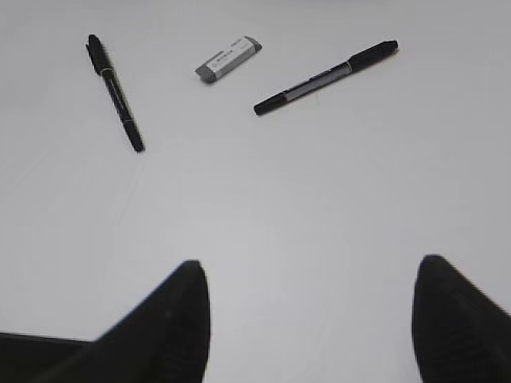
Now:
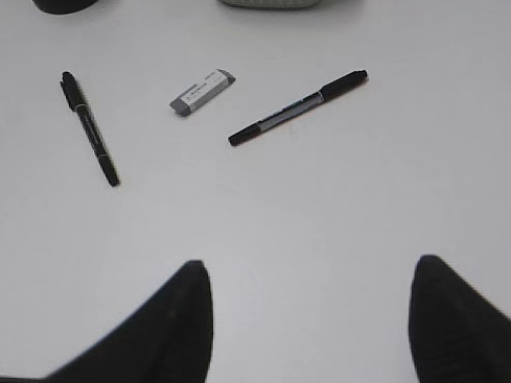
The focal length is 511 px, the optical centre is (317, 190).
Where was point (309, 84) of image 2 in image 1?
[337, 54]
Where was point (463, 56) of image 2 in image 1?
[498, 29]
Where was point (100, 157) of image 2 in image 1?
[125, 122]
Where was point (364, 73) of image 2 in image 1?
[394, 44]
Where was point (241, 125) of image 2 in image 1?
[267, 94]
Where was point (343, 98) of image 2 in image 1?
[371, 70]
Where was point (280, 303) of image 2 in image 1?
[302, 275]
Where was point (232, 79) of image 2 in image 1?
[258, 47]
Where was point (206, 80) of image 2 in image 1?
[232, 47]
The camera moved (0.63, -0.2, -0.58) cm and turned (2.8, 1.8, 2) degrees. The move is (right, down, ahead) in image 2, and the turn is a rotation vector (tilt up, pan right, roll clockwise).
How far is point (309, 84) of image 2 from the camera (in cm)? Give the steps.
Same point in image 1: (337, 54)
Lens distortion: small
Corrected for the turn = (337, 54) rotated by (-2.8, -1.8, -2) degrees = (317, 80)
Disparity in x = 317 - 309 = 8 px, too small to triangulate
Estimated depth ≈ 46.4 cm
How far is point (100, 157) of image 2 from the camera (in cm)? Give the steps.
Same point in image 1: (125, 122)
Lens distortion: small
Corrected for the turn = (125, 122) rotated by (-2.8, -1.8, -2) degrees = (106, 154)
Disparity in x = 106 - 100 = 6 px, too small to triangulate
Estimated depth ≈ 41.8 cm
